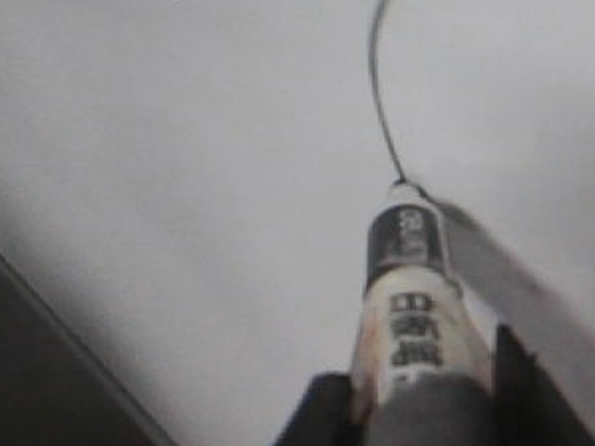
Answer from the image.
**Question:** distance from camera to the spot at pixel (174, 192) in inches? No need to be exact. Digits only.
**Answer:** 13

**Question:** The spot at pixel (464, 369) and the marker @ (408, 289): how much farther off is the second one in inches? No need to be exact. Digits only.
**Answer:** 1

**Question:** What distance is the spot at pixel (245, 297) from the camera at in inches? No need to be exact. Digits only.
**Answer:** 12

**Question:** How far from the camera would you say the spot at pixel (38, 4) is in inches? No need to be exact. Digits only.
**Answer:** 13

**Question:** Between the spot at pixel (84, 88) and the marker @ (408, 289), what's the distance in inches? No need to be exact. Digits only.
**Answer:** 9

**Question:** What's the depth of the spot at pixel (84, 88) in this frame in inches? No need to be exact. Digits only.
**Answer:** 13

**Question:** Checking: how far is the spot at pixel (432, 184) from my camera right now in inches? No need to be exact. Digits only.
**Answer:** 8

**Question:** Say the depth of the spot at pixel (470, 403). In inches, please. No need to be exact. Digits only.
**Answer:** 4

